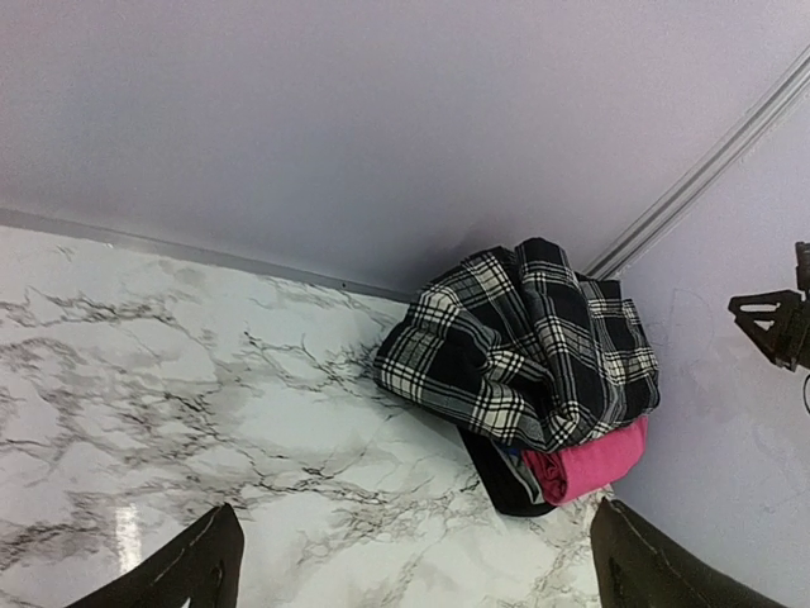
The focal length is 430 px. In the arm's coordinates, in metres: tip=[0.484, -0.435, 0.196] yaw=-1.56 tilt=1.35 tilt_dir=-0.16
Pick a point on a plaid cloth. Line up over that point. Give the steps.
Plaid cloth: at (558, 386)
Going straight down, the gripper lands at: (223, 603)
Gap right in the image ≈ 0.189 m
Gap up in the image ≈ 0.176 m
Image right, in the arm's axes = (cos(yaw), sin(yaw)) = (cos(-1.56), sin(-1.56)) = (0.011, -1.000)
Image up, in the arm's axes = (-sin(yaw), cos(yaw)) = (1.000, 0.011)
Move = gap right × image right + gap up × image up = 0.189 × (0.011, -1.000) + 0.176 × (1.000, 0.011) = (0.178, -0.187) m
Goal = tip + move = (0.484, -0.435) + (0.178, -0.187) = (0.662, -0.622) m
Length of the move = √(0.178² + (-0.187)²) = 0.258 m
Already lined up (within 0.02 m)? 0.258 ≥ 0.02, so no
